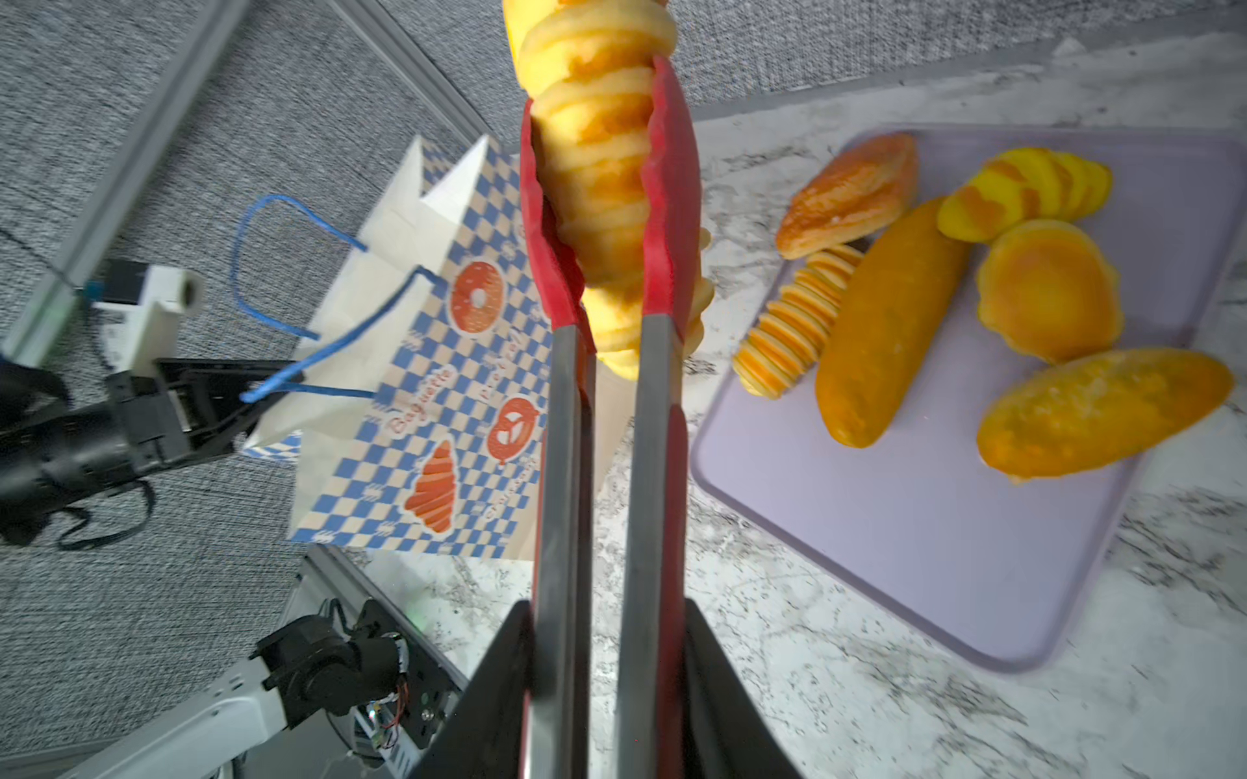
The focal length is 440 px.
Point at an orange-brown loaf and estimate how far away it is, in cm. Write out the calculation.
Pixel: (859, 196)
Endpoints: (830, 162), (864, 235)
Apparent span = √((864 - 830)² + (235 - 162)²) = 81 px
Actual span ≈ 7.5 cm
Distance from the camera = focal length × actual span / apparent span = 440 × 7.5 / 81 = 40.7 cm
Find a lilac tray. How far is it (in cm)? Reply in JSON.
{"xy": [976, 556], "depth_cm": 30.3}
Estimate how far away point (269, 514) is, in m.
0.709
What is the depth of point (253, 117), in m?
0.620
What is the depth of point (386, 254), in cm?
36.3
